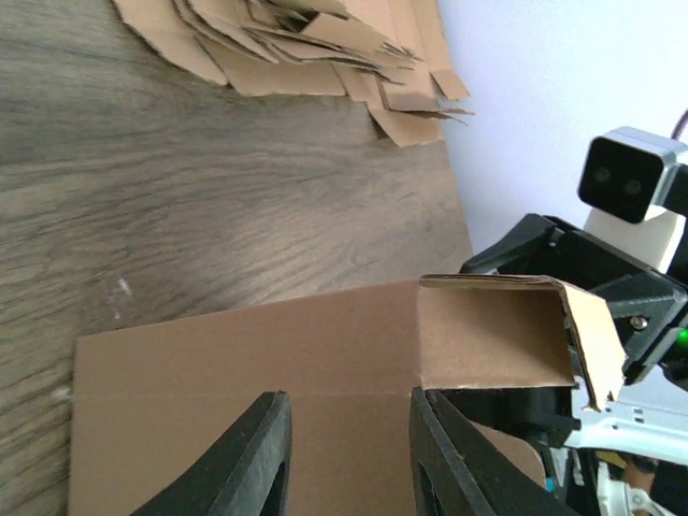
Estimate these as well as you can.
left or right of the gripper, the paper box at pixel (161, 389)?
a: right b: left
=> b: left
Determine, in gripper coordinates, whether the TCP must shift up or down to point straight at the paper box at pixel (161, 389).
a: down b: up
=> a: down
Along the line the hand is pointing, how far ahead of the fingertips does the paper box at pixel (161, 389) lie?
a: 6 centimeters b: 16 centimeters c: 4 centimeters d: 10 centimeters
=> a: 6 centimeters
